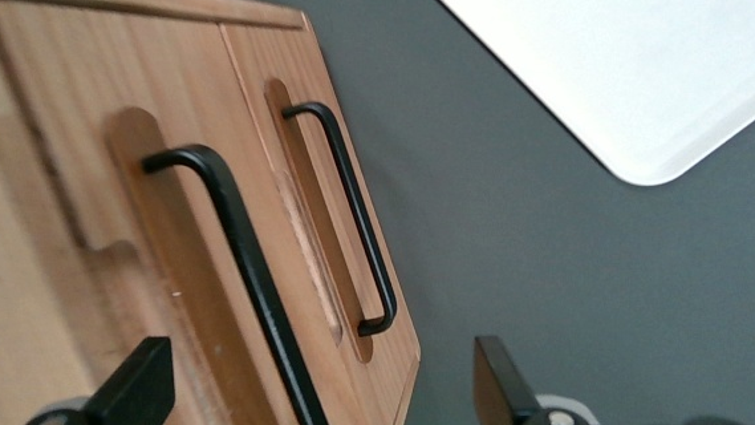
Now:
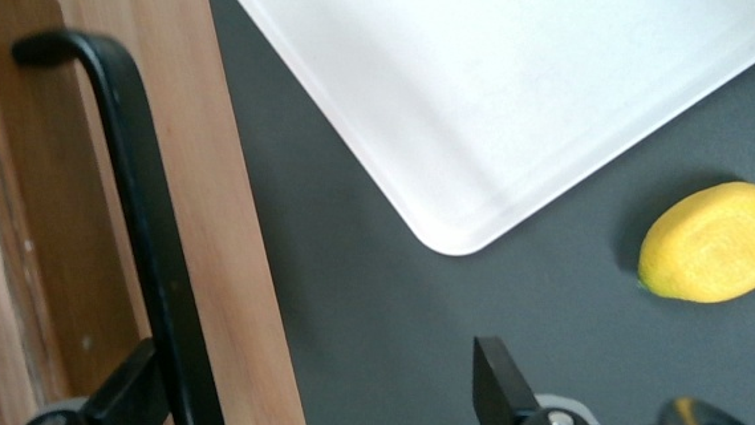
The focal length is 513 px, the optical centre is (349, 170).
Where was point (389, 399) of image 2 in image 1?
[582, 326]
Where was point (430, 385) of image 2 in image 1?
[623, 308]
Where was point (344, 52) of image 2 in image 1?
[525, 8]
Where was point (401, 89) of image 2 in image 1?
[587, 38]
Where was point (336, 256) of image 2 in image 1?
[522, 203]
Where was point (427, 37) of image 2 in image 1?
out of view
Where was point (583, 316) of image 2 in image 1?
out of view
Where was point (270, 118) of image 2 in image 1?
[445, 81]
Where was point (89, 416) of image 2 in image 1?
on the gripper
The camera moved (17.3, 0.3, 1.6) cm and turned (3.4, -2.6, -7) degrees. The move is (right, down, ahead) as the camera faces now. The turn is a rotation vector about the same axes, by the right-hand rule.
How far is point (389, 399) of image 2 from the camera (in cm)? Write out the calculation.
Same point in image 1: (582, 326)
Lens distortion: small
With the camera's turn undone = (582, 326) rotated by (-3.4, 2.6, 7) degrees = (592, 394)
Parallax in x = 592 - 389 = 203 px
Pixels from centre = 592 - 349 = 243 px
Depth = (focal length * move right - pixels from centre * move ahead) / parallax = (513 * 17.3 - 243 * 1.6) / 203 = (8874.9 - 388.8) / 203 = 8486.1 / 203 = 41.8 cm
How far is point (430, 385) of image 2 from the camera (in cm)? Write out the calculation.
Same point in image 1: (623, 308)
Lens distortion: small
With the camera's turn undone = (623, 308) rotated by (-3.4, 2.6, 7) degrees = (638, 381)
Parallax in x = 638 - 430 = 208 px
Pixels from centre = 638 - 349 = 289 px
Depth = (focal length * move right - pixels from centre * move ahead) / parallax = (513 * 17.3 - 289 * 1.6) / 208 = (8874.9 - 462.4) / 208 = 8412.5 / 208 = 40.4 cm
